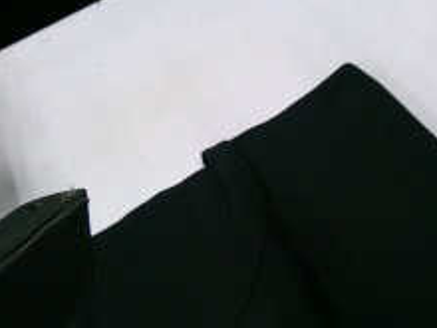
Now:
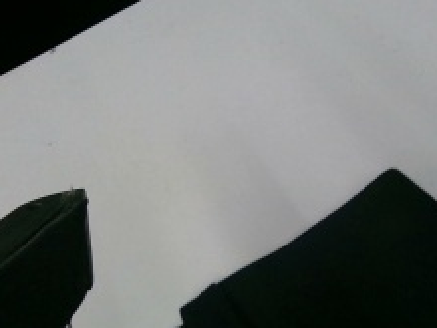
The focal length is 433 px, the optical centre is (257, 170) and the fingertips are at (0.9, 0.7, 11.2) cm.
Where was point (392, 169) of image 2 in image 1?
[349, 63]
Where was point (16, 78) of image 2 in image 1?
[70, 23]
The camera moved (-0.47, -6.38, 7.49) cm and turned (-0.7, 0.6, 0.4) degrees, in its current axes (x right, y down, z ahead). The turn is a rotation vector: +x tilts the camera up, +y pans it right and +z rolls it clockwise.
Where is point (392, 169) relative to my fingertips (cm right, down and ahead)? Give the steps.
In image 1: (349, 63)
Lens distortion: small
With the camera's turn undone = (349, 63) rotated by (0.7, -0.6, -0.4) degrees = (344, 57)
Disparity in y = 57 - 169 = -112 px
Pixels from centre = 57 - 170 = -113 px
Depth = (focal length * move down - pixels from centre * move ahead) / disparity = (433 * (-6.38) - (-113) * 7.49) / (-112) = (-2762.54 - (-846.37)) / (-112) = -1916.17 / (-112) = 17.1 cm
Right of the camera = (x - centre x) * depth / focal length = (392 - 257) * 17.1 / 433 = 5.3 cm
Down from the camera = (y - centre y) * depth / focal length = (169 - 170) * 17.1 / 433 = 0.0 cm
From the fingertips = (right, down, depth) - fingertips = (5.3, 0.0, 17.1) - (0.9, 0.7, 11.2) = (4.4, -0.7, 5.9) cm
Between the fingers? no
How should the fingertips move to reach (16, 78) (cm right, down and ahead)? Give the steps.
In image 1: (70, 23)
Lens distortion: small
With the camera's turn undone = (70, 23) rotated by (0.7, -0.6, -0.4) degrees = (63, 18)
Disparity in y = 18 - 78 = -60 px
Pixels from centre = 18 - 170 = -152 px
Depth = (focal length * move down - pixels from centre * move ahead) / disparity = (433 * (-6.38) - (-152) * 7.49) / (-60) = (-2762.54 - (-1138.48)) / (-60) = -1624.06 / (-60) = 27.1 cm
Right of the camera = (x - centre x) * depth / focal length = (16 - 257) * 27.1 / 433 = -15.1 cm
Down from the camera = (y - centre y) * depth / focal length = (78 - 170) * 27.1 / 433 = -5.8 cm
From the fingertips = (right, down, depth) - fingertips = (-15.1, -5.8, 27.1) - (0.9, 0.7, 11.2) = (-16.0, -6.5, 15.9) cm
Between the fingers? no
